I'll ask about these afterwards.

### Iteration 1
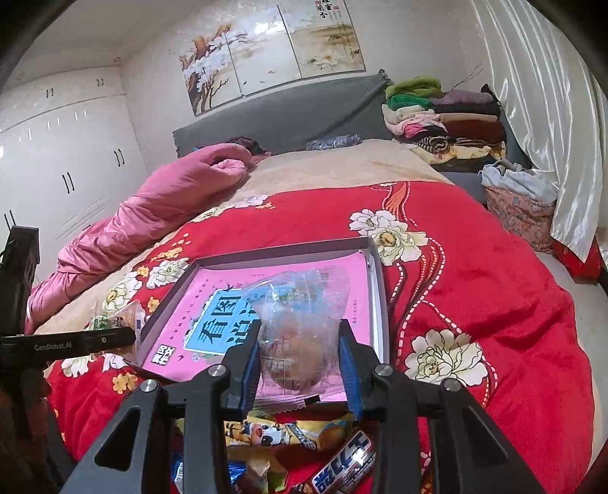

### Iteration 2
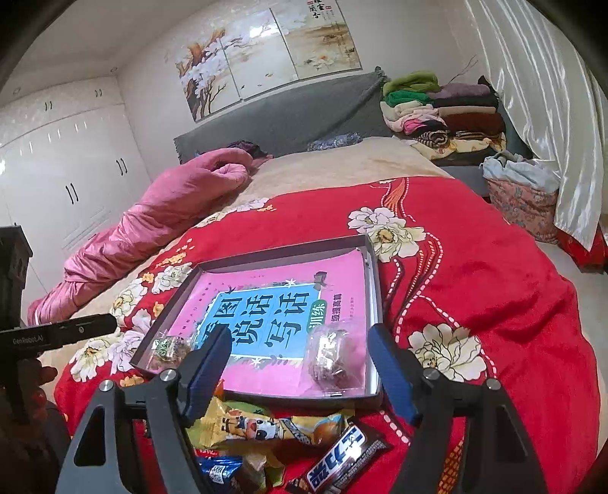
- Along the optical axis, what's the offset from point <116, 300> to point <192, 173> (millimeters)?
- About 380 millimetres
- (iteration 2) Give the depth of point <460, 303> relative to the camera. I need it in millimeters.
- About 198 millimetres
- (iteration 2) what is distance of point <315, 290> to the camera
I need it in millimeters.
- About 295 millimetres
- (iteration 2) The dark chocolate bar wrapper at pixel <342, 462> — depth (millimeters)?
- About 113 millimetres
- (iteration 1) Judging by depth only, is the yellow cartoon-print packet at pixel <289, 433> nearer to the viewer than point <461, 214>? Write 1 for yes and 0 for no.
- 1
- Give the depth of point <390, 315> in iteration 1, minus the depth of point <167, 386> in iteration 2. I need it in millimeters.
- 161 millimetres
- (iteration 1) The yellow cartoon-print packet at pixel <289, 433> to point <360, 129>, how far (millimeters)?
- About 2046 millimetres
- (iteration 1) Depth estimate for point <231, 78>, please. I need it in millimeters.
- About 1718 millimetres
